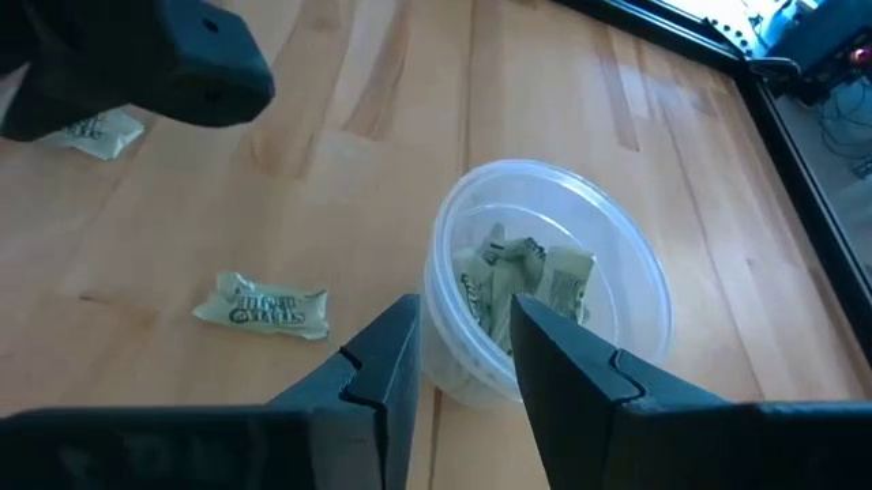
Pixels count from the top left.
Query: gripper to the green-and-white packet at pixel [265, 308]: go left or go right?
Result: left
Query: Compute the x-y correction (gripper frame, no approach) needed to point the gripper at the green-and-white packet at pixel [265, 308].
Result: 89 mm to the left / 45 mm down
